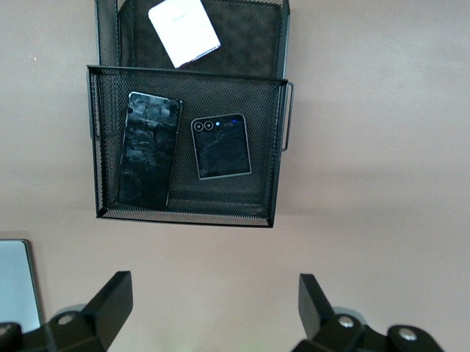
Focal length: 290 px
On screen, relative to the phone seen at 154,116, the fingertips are lower.
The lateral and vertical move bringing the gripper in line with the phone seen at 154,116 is 3.9 inches left and 4.5 inches up.
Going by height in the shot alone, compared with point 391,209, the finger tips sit lower.
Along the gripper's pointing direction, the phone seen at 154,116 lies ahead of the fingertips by 9.2 inches.
